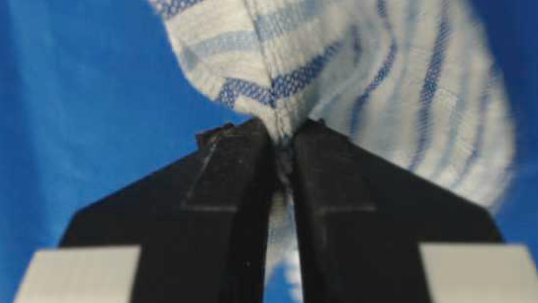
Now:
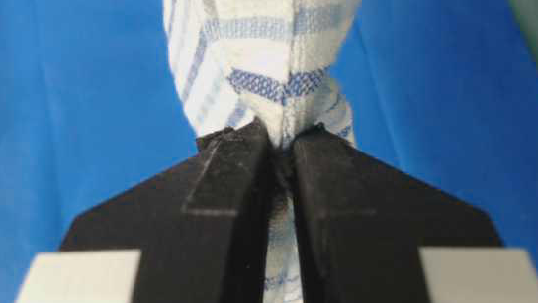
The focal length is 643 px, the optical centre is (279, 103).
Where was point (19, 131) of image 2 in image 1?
out of view
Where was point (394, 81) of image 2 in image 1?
out of view
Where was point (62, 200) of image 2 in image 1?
out of view
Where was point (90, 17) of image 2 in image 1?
out of view
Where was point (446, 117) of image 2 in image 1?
out of view
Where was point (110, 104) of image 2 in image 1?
out of view
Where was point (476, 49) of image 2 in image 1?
out of view
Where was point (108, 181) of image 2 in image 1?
out of view
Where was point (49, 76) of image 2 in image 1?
out of view
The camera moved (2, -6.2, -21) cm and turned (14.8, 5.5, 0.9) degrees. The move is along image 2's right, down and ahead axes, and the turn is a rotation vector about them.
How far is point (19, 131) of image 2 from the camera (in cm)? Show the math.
Same point in image 1: out of view, so can't triangulate
Depth by eye ≈ 52.0 cm
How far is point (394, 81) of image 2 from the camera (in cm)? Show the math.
Same point in image 1: out of view, so can't triangulate
Depth by eye ≈ 56.4 cm
